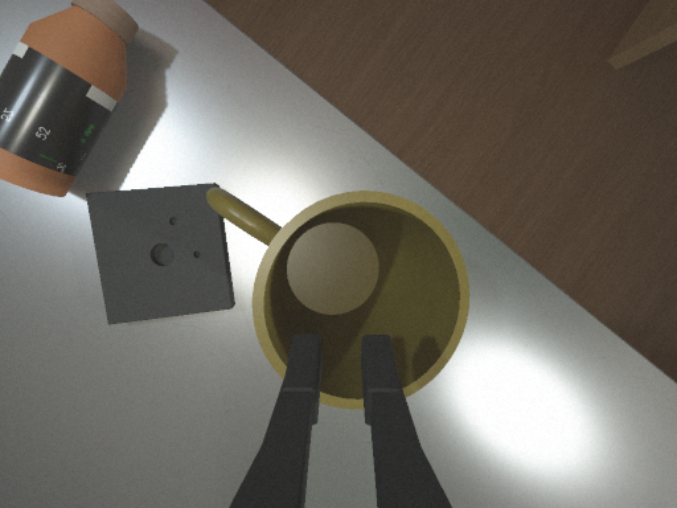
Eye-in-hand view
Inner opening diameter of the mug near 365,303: 83mm
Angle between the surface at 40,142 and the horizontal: 40°
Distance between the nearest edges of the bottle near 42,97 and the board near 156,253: 8mm
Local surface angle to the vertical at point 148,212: 90°
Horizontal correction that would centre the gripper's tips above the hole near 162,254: 105mm
